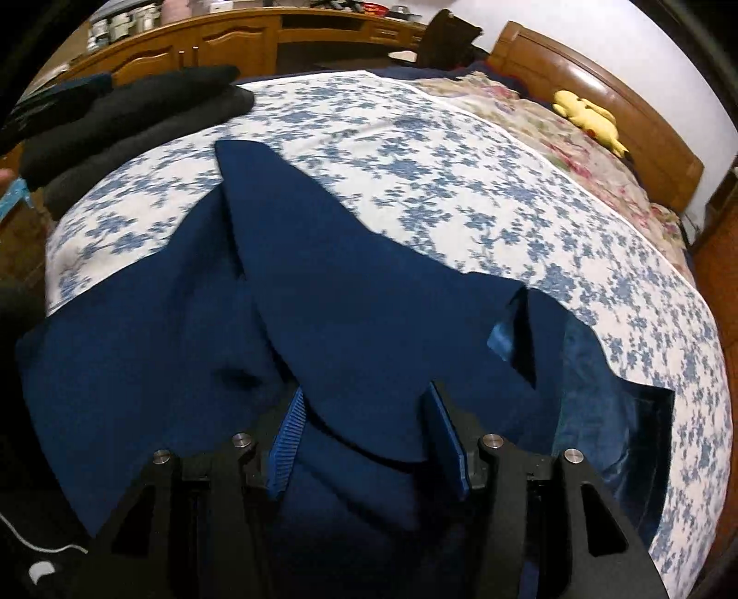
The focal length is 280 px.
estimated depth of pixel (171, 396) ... 12 centimeters
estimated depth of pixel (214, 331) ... 14 centimeters
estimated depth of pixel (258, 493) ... 6 centimeters
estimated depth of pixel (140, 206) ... 20 centimeters
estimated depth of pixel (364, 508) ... 10 centimeters
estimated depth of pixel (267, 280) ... 15 centimeters
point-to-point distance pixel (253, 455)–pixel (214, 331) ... 9 centimeters
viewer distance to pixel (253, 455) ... 7 centimeters
